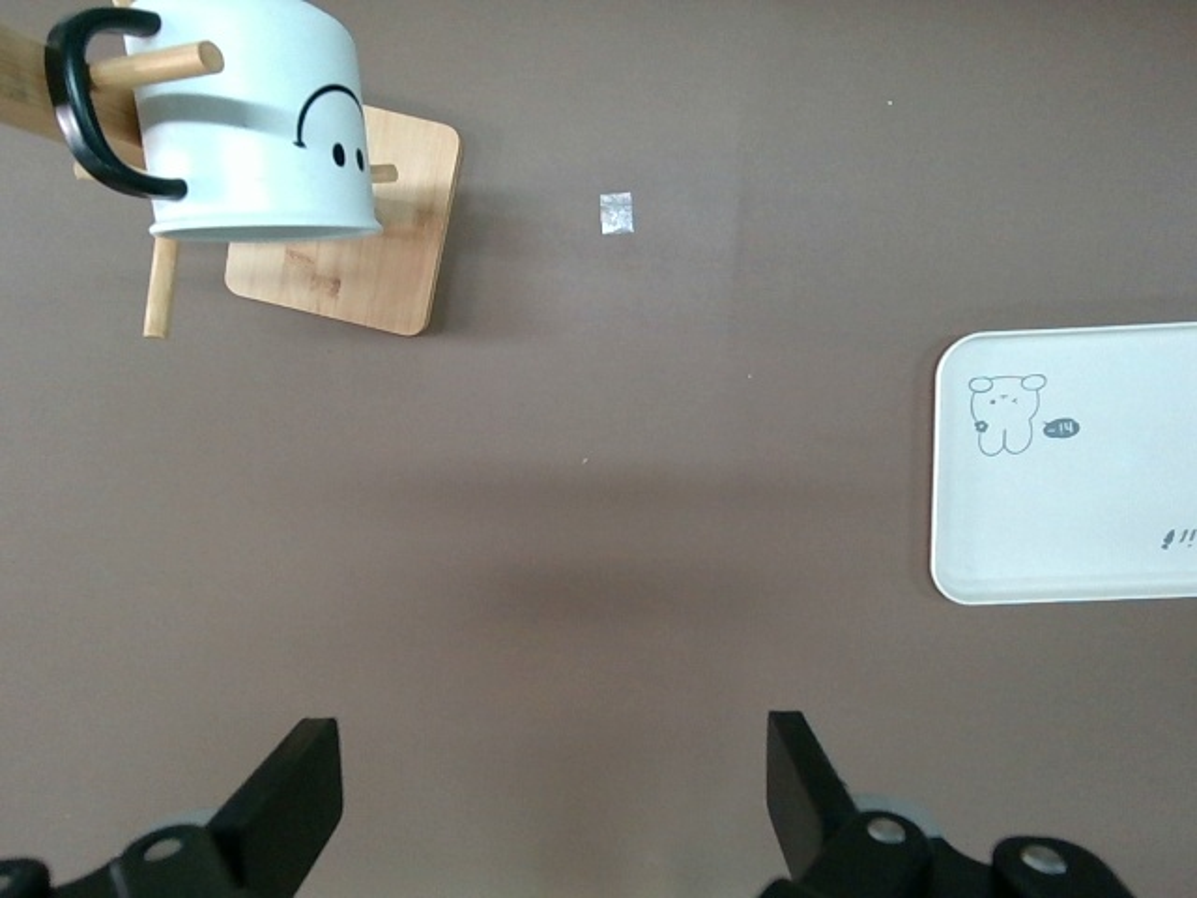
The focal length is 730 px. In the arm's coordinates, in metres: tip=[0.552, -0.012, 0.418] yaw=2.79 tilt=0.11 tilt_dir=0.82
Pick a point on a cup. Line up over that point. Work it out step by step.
Cup: at (255, 144)
Where the gripper would land: (614, 433)
Error right in the image: about -0.128 m
Error up in the image: about 0.161 m
Image right, in the arm's axes = (cos(yaw), sin(yaw)) = (cos(2.79), sin(2.79)) = (-0.939, 0.344)
Image up, in the arm's axes = (-sin(yaw), cos(yaw)) = (-0.344, -0.939)
Move = error right * image right + error up * image up = -0.128 * (-0.939, 0.344) + 0.161 * (-0.344, -0.939) = (0.065, -0.195) m
Goal = tip + move = (0.552, -0.012) + (0.065, -0.195) = (0.617, -0.207) m
Distance to move = sqrt(0.065^2 + (-0.195)^2) = 0.206 m
Lined up before the move (within 0.02 m)? 0.206 >= 0.02, so no
